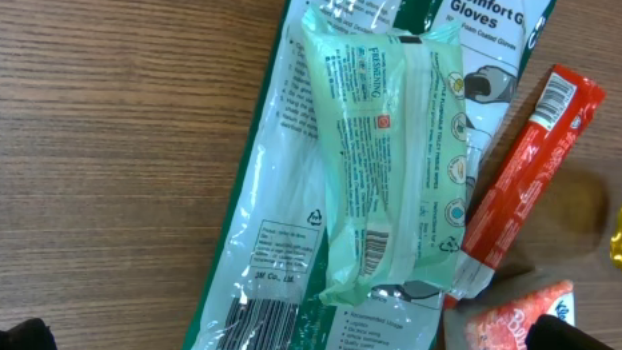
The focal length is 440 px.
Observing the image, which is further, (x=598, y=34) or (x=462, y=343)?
(x=598, y=34)

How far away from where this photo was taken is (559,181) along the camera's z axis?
0.270m

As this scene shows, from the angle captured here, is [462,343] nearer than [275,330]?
No

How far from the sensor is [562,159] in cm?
24.8

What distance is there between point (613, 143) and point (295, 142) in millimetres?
216

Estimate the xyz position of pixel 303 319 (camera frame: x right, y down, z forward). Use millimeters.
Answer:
(-4, 72, 214)

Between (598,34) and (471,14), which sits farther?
(598,34)

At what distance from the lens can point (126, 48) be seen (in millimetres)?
186

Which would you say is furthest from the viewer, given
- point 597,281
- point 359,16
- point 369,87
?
point 597,281

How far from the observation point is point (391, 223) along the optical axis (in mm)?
189

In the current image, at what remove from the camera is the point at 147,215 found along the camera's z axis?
19.8 centimetres

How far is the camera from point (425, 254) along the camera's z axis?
200 millimetres

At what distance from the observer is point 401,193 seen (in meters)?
0.188

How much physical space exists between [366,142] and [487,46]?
9.5 cm

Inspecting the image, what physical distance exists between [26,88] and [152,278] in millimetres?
98

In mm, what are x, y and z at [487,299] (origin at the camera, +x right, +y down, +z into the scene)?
(101, 72, 247)

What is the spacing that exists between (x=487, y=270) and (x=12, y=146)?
24.1 centimetres

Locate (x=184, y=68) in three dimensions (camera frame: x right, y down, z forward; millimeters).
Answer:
(-56, -47, 194)

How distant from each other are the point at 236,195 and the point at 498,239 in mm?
149

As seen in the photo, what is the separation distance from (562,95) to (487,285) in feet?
0.387

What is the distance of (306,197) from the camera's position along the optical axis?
201mm

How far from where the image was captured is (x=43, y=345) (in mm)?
87

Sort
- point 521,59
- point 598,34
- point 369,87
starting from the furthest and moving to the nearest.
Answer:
1. point 598,34
2. point 521,59
3. point 369,87
